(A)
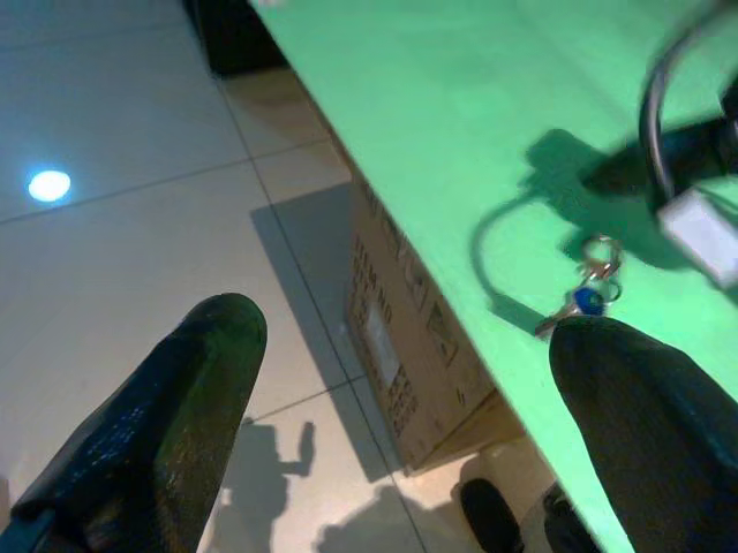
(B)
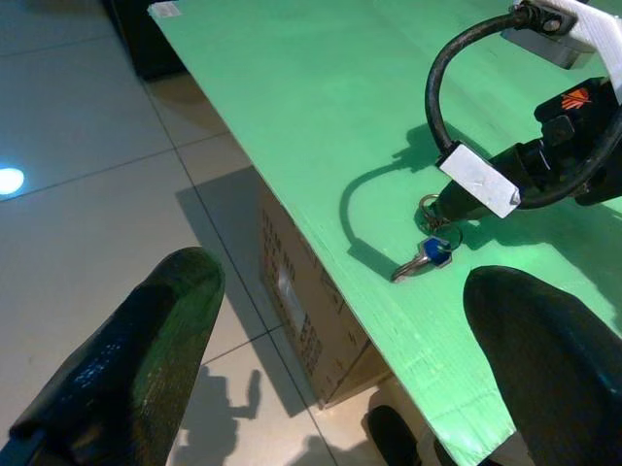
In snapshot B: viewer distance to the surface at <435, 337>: 23.1 cm
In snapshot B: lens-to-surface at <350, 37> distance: 38.6 cm
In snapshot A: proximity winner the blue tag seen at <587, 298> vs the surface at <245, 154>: the blue tag seen at <587, 298>
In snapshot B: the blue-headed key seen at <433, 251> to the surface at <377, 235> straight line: 3.8 cm
